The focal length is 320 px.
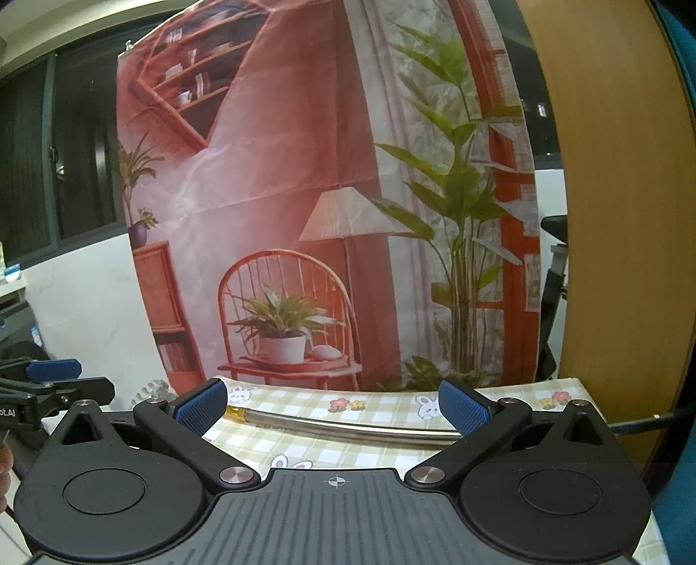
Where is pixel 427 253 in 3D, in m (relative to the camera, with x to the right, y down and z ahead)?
(0.228, -0.122, 0.760)

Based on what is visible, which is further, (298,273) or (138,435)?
(298,273)

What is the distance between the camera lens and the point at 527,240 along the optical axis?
0.683m

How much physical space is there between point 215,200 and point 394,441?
29.95 inches

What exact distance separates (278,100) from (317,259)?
1.458 ft

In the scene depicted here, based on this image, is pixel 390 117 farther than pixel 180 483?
Yes

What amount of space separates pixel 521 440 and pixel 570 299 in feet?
2.137

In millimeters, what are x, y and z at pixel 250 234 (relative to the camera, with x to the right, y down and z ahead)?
(-224, -188, 853)

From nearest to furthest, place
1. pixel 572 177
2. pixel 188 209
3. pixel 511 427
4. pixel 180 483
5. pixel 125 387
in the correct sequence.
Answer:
pixel 180 483 < pixel 511 427 < pixel 572 177 < pixel 188 209 < pixel 125 387

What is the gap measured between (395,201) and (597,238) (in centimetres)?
46.7

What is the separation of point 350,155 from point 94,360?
1496 millimetres

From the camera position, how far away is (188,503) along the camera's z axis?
0.046m

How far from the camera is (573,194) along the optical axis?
477 millimetres

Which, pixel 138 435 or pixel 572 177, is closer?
pixel 138 435

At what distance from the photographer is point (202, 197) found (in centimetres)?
85.3

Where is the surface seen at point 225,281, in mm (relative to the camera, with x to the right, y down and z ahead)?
(-313, -65, 914)

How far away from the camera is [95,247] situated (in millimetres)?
1217

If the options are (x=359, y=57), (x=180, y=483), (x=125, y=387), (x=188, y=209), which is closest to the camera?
(x=180, y=483)

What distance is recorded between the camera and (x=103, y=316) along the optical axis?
128.3cm

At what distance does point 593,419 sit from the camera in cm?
6.6

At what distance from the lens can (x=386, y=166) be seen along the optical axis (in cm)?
71.9

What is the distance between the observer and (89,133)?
1.365m

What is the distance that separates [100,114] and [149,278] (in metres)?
1.348
